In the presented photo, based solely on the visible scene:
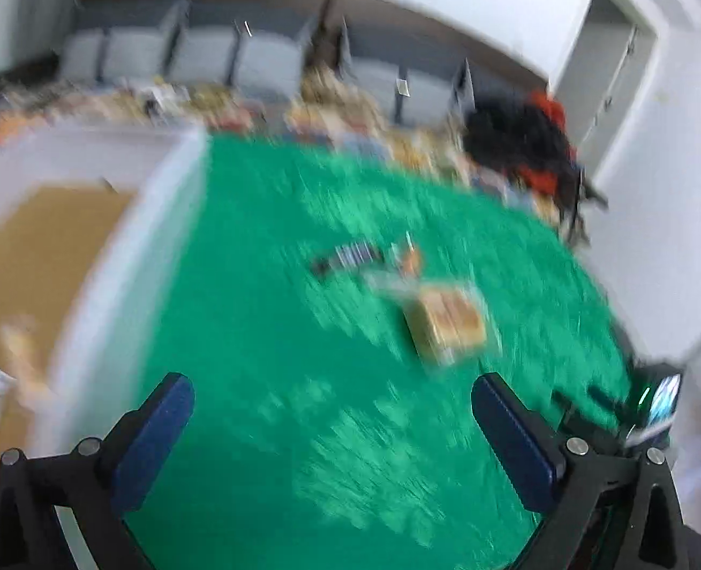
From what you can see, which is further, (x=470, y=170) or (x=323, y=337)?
(x=470, y=170)

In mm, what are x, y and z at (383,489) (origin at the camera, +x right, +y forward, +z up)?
(30, 236, -169)

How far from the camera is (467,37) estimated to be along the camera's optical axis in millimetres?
1209

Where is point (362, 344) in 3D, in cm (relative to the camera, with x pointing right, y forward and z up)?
(1.3, 33.9, -6.1)

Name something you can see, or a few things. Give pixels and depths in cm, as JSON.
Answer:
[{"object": "small dark striped packet", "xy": [351, 257], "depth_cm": 41.2}, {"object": "white box", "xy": [123, 255], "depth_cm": 19.8}, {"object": "green cloth", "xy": [273, 340], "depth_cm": 30.8}]

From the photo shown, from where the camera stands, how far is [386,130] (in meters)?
1.170

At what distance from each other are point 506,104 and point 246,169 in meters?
1.164

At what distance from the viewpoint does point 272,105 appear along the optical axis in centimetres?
102.9

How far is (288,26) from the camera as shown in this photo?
3.381ft

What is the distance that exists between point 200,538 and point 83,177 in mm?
499

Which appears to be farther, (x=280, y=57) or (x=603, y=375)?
(x=280, y=57)

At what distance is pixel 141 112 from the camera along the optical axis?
2.482 ft

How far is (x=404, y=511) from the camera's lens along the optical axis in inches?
8.87

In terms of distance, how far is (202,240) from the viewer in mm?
369

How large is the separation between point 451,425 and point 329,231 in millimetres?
298

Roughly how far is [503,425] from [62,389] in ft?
0.657

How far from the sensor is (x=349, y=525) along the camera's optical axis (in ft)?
0.678

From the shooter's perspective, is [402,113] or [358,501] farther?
[402,113]
